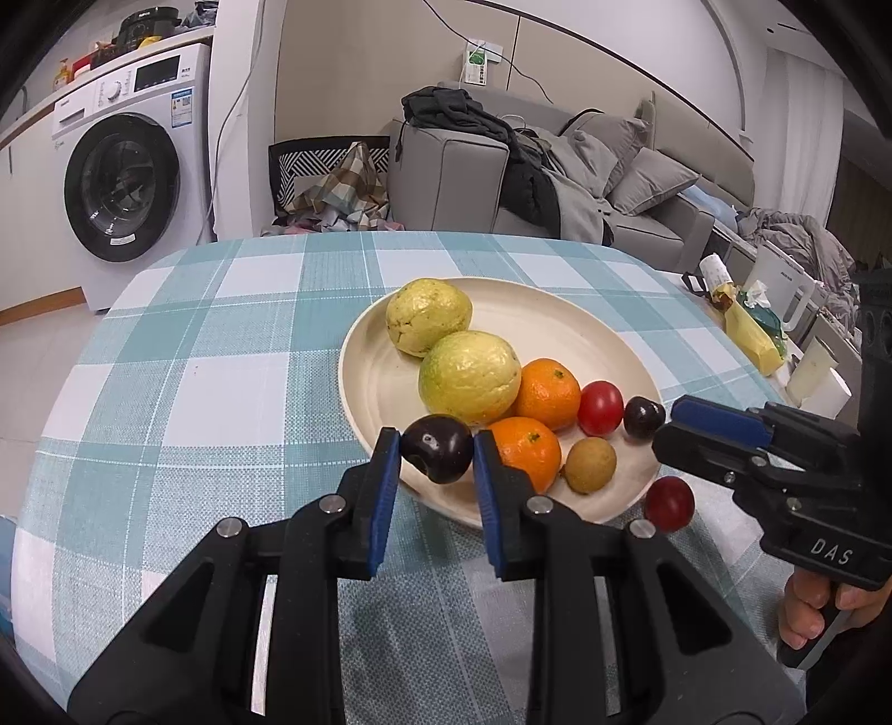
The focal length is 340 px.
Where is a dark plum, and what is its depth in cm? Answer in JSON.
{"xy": [436, 448], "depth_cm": 11.1}
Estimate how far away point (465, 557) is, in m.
0.130
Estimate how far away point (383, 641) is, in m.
0.097
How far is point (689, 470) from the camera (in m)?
0.109
